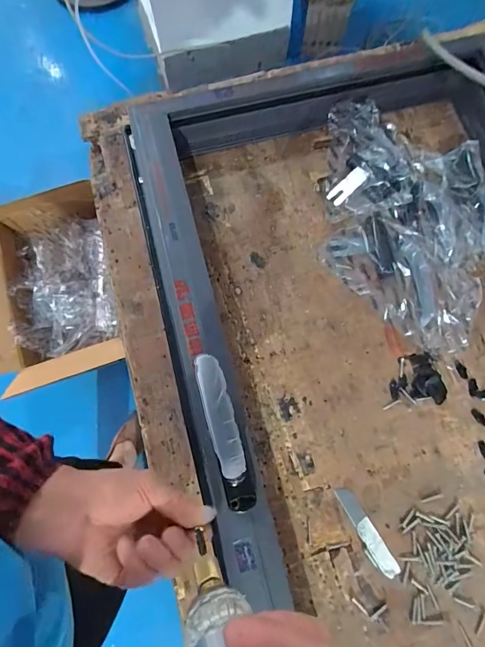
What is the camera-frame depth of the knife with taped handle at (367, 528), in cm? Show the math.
Edge pixels: (336, 488), (393, 578)
Actual size across the line of sight ~ 12.1 cm
Apparent size = sqrt((393 - 336)**2 + (578 - 488)**2) = 107 px
Focal length ~ 390 px
Depth = focal length * actual size / apparent size = 390 * 12.1 / 107 = 44.1 cm
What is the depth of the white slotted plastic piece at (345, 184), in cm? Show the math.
Edge pixels: (330, 200), (363, 169)
Actual size across the line of sight ~ 6.3 cm
Apparent size = sqrt((363 - 330)**2 + (200 - 169)**2) = 45 px
Depth = focal length * actual size / apparent size = 390 * 6.3 / 45 = 54.6 cm
